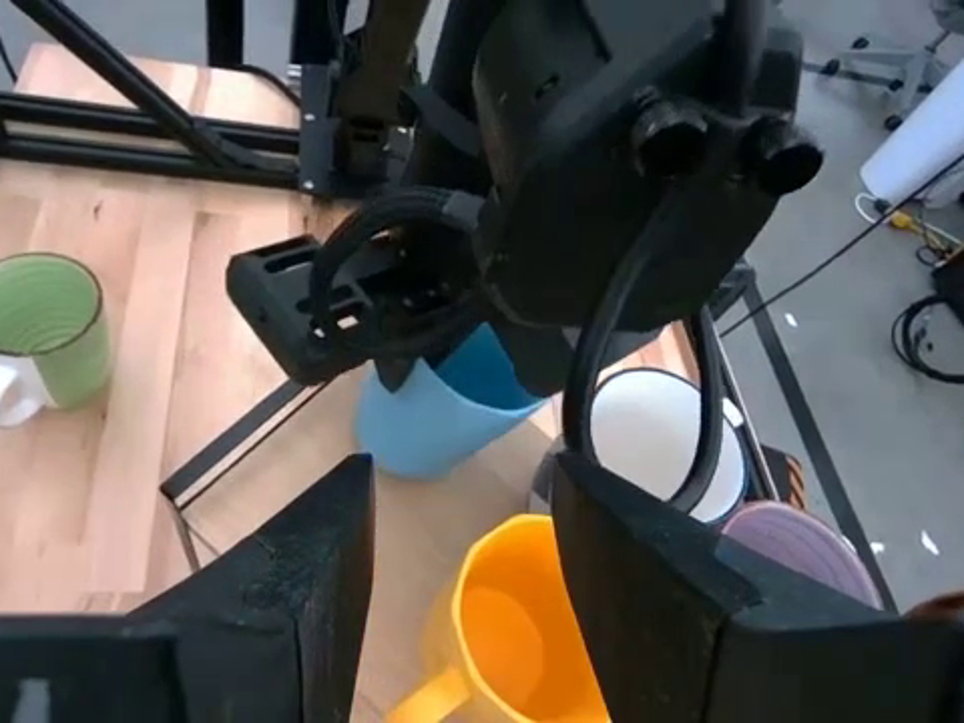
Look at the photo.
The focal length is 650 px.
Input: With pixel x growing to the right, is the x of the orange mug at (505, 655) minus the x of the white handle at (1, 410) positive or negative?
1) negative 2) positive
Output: 2)
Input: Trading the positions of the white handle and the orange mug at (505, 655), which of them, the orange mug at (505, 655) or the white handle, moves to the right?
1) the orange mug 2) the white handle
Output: 2)
